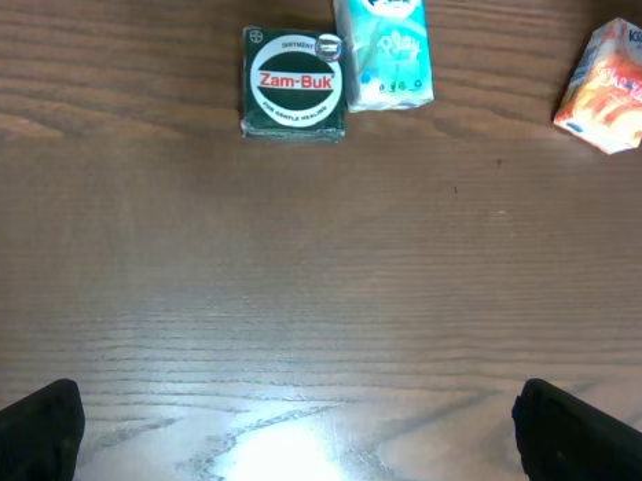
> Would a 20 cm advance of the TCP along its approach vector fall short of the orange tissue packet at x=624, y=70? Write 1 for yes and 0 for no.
1
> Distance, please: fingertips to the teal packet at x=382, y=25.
Approx. 24.6 cm.
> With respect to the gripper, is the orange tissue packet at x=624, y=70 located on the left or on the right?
Right.
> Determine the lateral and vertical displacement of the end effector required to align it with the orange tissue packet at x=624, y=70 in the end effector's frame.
Right: 21.9 cm and up: 4.9 cm.
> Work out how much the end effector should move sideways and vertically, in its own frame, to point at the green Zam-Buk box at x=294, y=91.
Left: 0.1 cm and up: 3.9 cm.
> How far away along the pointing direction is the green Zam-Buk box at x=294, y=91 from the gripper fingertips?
Approx. 21.3 cm.
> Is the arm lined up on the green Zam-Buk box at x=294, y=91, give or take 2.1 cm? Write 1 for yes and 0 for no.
0
